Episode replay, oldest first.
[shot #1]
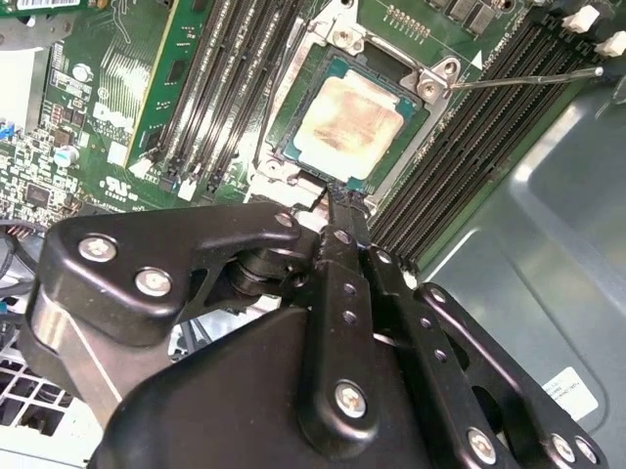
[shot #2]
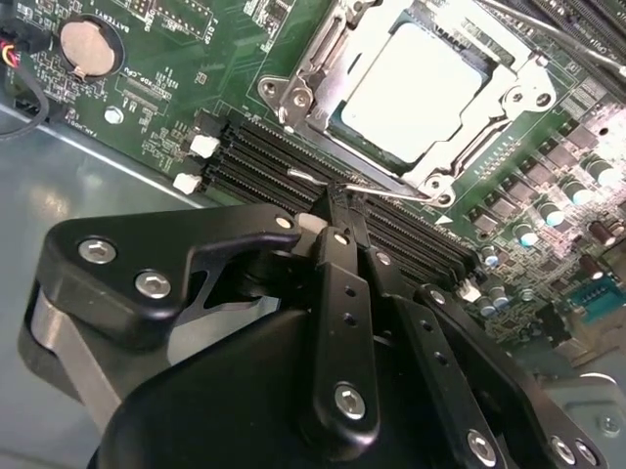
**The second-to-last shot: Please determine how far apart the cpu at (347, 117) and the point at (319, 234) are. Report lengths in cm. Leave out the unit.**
8.0

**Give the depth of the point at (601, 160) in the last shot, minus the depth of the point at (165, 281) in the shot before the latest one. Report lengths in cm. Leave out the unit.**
9.5

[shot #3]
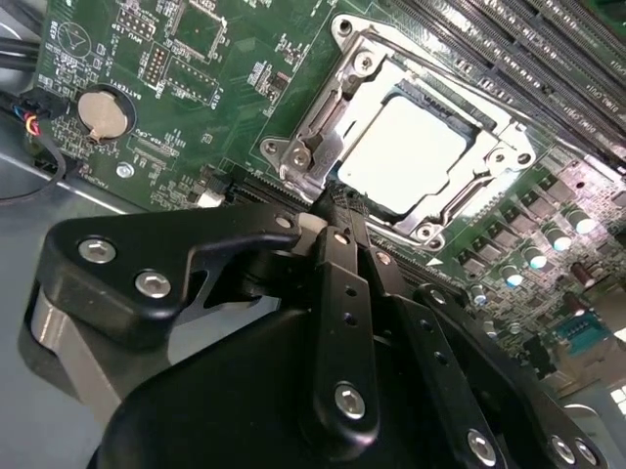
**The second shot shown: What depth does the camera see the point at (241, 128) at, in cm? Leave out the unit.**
16.3

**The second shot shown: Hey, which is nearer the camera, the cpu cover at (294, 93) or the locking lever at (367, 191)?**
cpu cover

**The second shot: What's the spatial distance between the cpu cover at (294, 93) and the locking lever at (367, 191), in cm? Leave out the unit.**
5.6

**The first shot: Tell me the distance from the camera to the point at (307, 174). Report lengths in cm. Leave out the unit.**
20.3

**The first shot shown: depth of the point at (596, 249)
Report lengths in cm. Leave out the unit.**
15.1

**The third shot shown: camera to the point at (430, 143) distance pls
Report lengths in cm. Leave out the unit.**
15.6

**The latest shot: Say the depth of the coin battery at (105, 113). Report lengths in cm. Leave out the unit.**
15.7

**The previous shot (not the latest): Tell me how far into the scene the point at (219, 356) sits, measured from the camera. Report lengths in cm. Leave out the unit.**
6.7

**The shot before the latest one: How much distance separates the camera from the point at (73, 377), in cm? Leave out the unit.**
6.9

